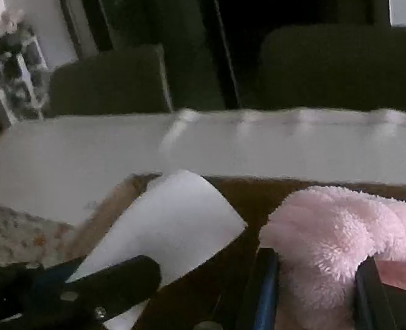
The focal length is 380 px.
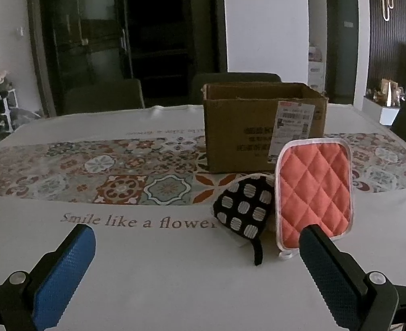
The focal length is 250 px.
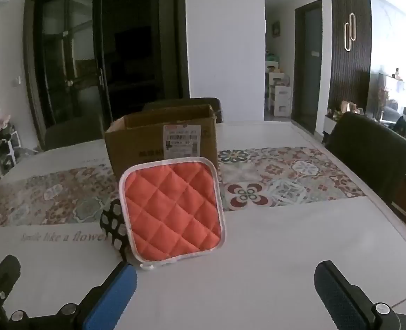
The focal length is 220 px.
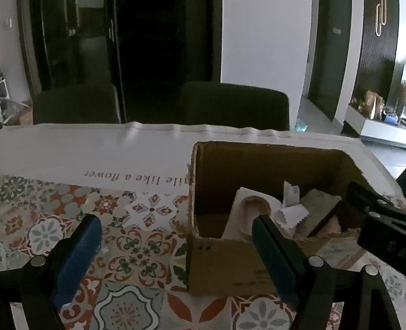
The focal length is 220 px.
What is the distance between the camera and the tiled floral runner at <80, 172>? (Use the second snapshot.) 528 mm
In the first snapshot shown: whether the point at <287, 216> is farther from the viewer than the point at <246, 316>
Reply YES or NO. YES
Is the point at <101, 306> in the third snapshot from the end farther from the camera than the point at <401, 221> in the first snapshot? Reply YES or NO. YES
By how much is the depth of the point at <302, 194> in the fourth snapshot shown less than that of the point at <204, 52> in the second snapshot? 1379 mm
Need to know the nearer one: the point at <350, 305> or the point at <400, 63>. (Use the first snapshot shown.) The point at <350, 305>
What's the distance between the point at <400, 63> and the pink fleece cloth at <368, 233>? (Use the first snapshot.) 495 mm
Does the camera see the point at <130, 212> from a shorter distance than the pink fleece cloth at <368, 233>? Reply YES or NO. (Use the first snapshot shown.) NO
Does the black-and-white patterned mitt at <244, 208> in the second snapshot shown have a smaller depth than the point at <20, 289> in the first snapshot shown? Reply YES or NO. NO
